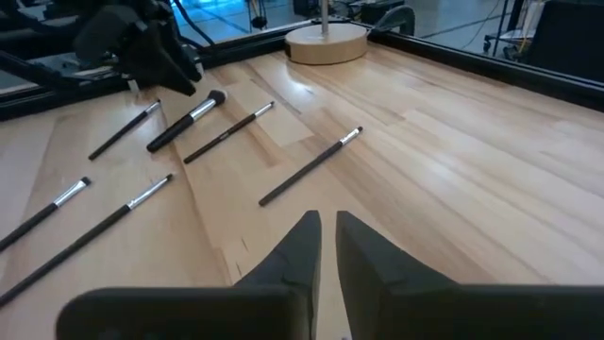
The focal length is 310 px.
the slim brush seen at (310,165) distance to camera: 27.7 cm
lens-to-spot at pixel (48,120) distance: 41.9 cm
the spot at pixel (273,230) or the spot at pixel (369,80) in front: The spot at pixel (273,230)
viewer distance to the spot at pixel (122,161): 31.6 cm
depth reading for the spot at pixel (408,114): 33.7 cm
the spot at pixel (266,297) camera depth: 3.4 cm
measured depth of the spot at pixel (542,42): 194.8 cm
